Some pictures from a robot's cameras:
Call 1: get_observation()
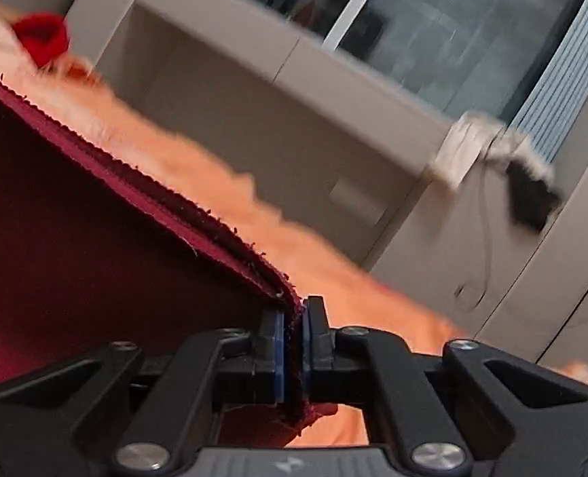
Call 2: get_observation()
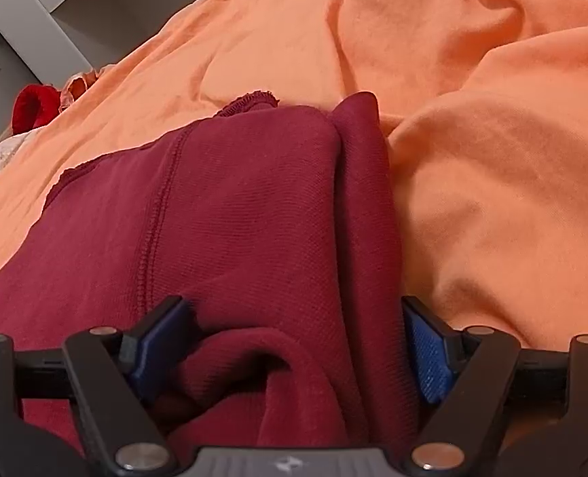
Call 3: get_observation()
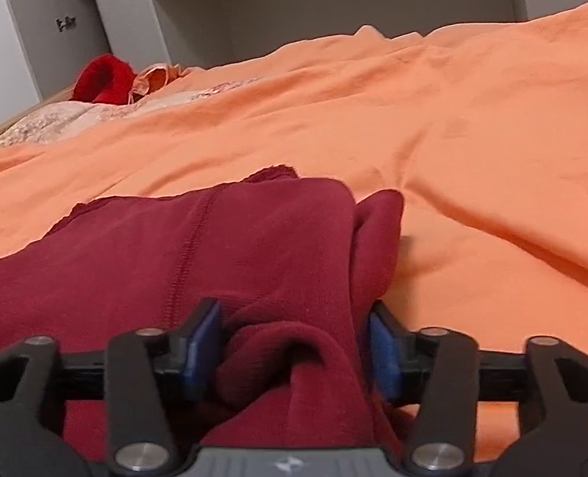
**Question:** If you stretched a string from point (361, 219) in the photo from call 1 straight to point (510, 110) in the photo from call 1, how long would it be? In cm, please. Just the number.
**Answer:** 101

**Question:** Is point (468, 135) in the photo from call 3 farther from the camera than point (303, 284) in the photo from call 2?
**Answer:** yes

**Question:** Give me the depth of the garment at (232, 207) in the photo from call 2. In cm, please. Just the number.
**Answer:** 15

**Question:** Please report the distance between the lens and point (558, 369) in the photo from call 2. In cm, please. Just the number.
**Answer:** 9

